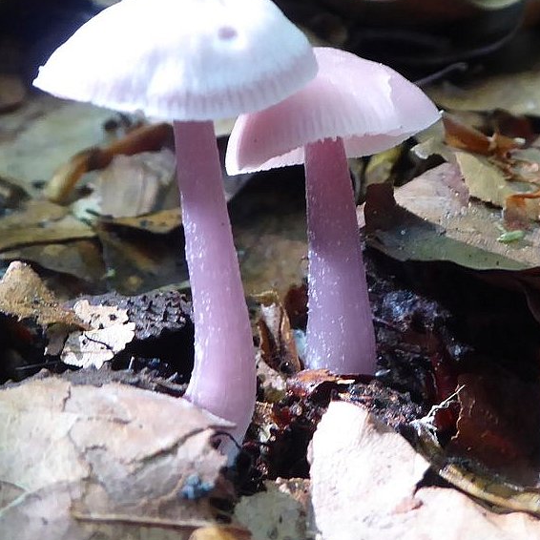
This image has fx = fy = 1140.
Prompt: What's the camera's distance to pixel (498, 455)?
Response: About 14.2 centimeters from the camera.

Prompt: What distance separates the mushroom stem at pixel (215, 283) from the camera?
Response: 13.6 centimeters from the camera.

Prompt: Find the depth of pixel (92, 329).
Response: It's 14.4 centimeters away.

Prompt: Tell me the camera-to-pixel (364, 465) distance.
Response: Its depth is about 12.7 centimeters.

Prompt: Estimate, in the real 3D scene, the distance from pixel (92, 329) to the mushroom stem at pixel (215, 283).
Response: Approximately 1.9 centimeters.

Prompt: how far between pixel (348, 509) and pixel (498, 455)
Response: 2.6 centimeters or so.

